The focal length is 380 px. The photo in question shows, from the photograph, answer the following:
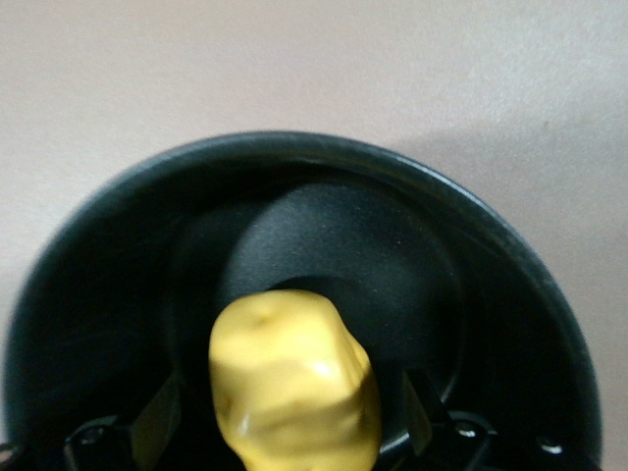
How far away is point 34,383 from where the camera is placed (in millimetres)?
115

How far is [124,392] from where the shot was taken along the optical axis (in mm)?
148

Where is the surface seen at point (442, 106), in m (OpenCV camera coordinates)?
(0.055, -0.057, 0.166)

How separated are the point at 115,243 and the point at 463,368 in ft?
0.521

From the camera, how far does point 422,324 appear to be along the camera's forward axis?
17.7cm

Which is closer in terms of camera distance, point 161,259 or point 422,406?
point 422,406

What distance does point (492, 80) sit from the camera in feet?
0.537

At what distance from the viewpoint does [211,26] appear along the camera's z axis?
0.171 m

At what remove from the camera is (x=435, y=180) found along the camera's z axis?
0.089 m

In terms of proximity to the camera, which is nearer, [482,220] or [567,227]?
[482,220]

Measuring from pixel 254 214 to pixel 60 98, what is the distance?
111 mm

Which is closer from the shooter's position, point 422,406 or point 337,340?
point 422,406

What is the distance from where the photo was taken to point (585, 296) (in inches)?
6.81

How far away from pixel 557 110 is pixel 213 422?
0.701 feet

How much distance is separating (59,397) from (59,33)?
163 mm

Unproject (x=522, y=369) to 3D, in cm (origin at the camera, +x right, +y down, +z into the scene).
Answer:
(7.0, 4.5, 12.8)

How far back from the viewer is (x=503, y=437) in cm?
10.8
